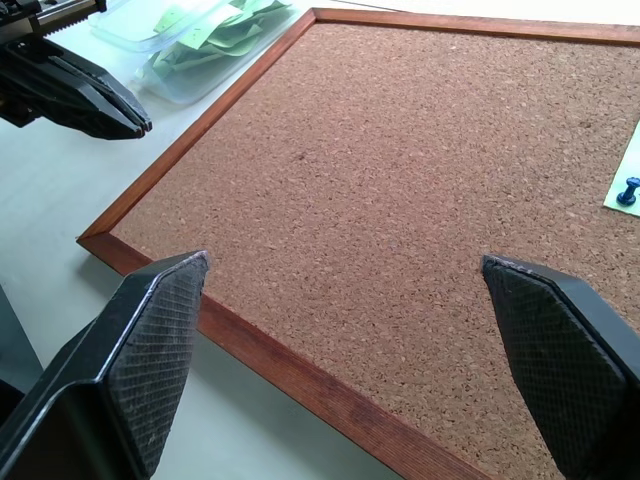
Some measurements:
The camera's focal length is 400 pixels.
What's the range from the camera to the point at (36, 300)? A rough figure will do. About 24 cm.
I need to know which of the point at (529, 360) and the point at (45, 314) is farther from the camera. The point at (45, 314).
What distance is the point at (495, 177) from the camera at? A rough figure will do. About 21 cm.
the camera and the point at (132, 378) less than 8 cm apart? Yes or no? Yes.
